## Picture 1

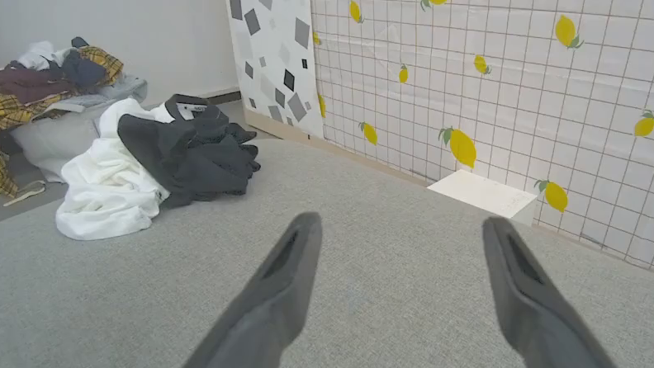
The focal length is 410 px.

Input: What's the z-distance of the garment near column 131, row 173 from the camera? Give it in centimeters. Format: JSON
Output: {"estimate_cm": 47}
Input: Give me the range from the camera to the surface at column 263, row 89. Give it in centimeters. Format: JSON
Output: {"estimate_cm": 158}
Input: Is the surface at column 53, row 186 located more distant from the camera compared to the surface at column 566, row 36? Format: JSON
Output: {"estimate": true}
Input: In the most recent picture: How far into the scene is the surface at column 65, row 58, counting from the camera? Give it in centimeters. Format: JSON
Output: {"estimate_cm": 136}
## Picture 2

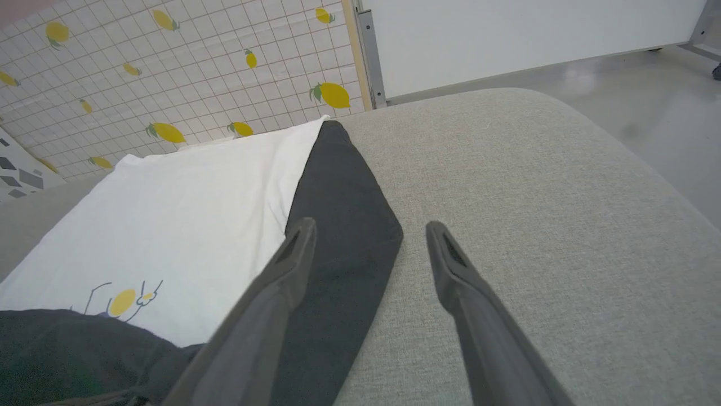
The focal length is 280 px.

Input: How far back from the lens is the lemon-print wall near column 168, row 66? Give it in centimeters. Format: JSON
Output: {"estimate_cm": 75}
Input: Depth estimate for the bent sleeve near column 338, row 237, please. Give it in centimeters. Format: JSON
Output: {"estimate_cm": 23}
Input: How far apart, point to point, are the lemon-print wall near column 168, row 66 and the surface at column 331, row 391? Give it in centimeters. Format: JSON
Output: {"estimate_cm": 92}
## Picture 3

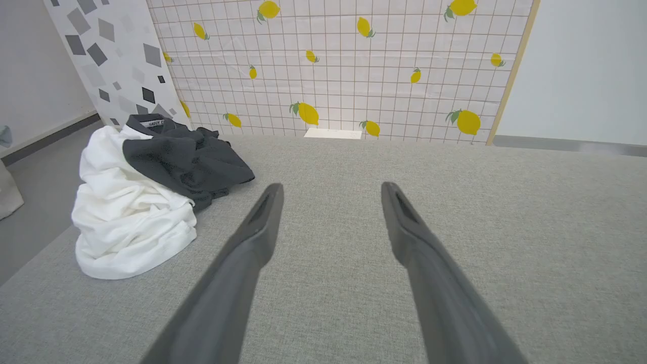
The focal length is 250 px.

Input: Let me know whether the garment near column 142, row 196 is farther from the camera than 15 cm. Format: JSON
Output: {"estimate": true}
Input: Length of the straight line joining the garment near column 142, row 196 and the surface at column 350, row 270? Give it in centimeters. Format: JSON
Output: {"estimate_cm": 24}
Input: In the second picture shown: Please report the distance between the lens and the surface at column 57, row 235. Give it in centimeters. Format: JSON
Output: {"estimate_cm": 32}
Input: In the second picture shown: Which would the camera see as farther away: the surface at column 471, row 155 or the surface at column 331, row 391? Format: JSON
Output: {"estimate": "surface at column 471, row 155"}
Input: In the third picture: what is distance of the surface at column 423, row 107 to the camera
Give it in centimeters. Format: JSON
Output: {"estimate_cm": 85}
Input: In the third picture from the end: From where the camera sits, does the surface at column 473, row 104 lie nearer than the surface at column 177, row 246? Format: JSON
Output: {"estimate": false}
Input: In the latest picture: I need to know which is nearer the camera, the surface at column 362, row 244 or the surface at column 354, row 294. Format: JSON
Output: {"estimate": "surface at column 354, row 294"}
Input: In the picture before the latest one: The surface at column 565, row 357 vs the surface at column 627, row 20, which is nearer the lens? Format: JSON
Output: {"estimate": "surface at column 565, row 357"}
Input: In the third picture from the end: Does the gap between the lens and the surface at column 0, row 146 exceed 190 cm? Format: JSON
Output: {"estimate": false}
